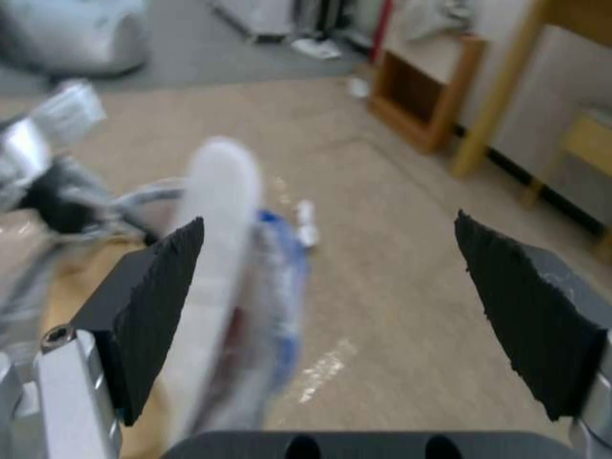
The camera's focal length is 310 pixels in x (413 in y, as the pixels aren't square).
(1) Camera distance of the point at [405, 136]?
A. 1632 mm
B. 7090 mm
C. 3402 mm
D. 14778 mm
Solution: A.
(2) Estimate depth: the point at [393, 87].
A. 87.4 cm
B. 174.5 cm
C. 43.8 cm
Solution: B.
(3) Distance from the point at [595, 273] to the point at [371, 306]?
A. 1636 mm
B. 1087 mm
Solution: B.
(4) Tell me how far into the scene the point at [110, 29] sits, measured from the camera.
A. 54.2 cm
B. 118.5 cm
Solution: B.
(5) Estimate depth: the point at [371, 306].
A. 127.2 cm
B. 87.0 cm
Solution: B.
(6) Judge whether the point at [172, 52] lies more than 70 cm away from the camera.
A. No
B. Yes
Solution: B.
